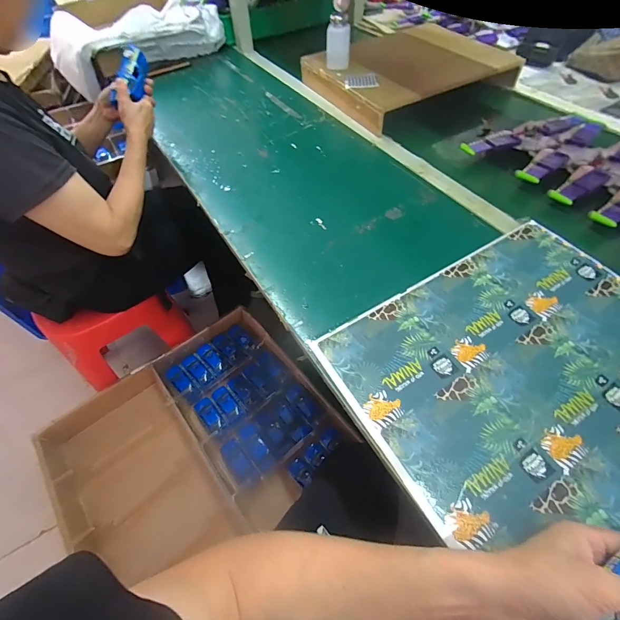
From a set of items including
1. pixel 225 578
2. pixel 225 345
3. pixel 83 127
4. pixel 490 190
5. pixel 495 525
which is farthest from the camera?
pixel 225 345

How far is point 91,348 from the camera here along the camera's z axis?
868 millimetres

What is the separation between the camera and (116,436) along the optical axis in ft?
3.029

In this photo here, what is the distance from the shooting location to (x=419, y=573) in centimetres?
28.5

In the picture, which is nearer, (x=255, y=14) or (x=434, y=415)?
(x=434, y=415)

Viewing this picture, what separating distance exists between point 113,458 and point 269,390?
43.8 cm

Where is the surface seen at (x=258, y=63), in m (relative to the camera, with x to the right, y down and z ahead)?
(-0.162, -0.778, 1.072)

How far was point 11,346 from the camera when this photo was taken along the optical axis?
1.332 metres

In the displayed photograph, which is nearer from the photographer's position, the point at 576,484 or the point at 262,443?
the point at 576,484

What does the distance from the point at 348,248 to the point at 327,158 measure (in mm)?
278

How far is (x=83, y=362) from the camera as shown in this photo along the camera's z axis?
894mm

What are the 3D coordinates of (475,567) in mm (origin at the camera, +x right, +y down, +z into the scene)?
(132, 206, 272)

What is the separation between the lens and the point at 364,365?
0.454 m

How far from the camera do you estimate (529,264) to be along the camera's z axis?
0.543 meters

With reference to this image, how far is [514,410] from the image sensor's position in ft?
1.347

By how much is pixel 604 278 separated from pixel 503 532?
41.7cm

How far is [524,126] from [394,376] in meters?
0.669

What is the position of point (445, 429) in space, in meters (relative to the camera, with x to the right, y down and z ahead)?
(0.159, 0.141, 0.400)

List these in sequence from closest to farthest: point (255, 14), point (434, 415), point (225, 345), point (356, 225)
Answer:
point (434, 415) → point (356, 225) → point (225, 345) → point (255, 14)

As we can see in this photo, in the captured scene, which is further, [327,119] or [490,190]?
[327,119]

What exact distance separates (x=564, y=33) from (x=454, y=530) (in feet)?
4.513

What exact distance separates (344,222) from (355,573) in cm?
50.6

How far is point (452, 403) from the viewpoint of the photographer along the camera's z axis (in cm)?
42.0
